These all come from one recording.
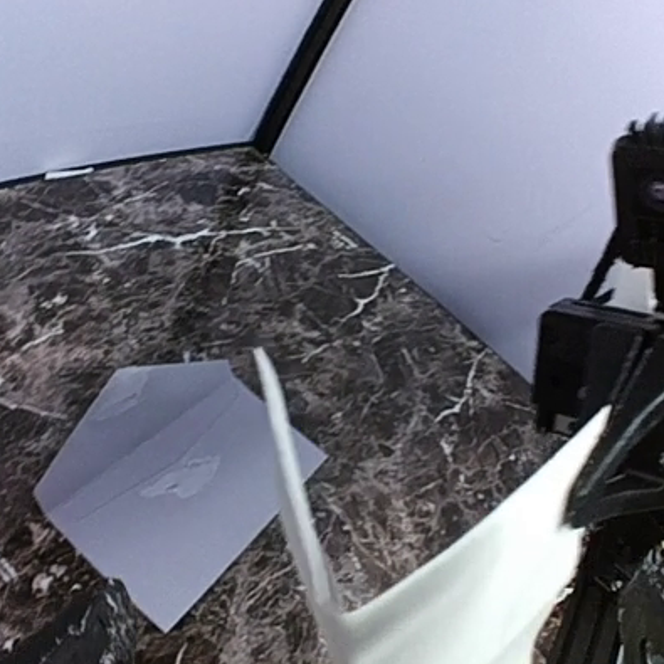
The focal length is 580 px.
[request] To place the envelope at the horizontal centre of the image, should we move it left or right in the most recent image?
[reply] right
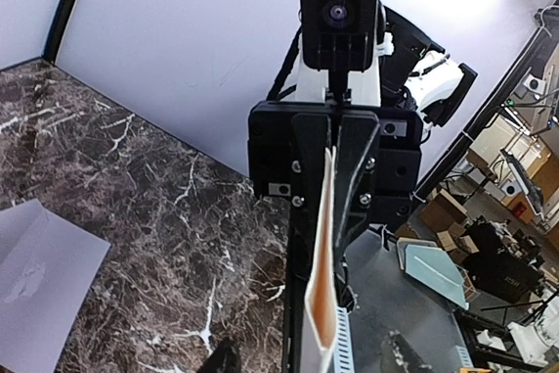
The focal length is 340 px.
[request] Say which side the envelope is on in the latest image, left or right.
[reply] left
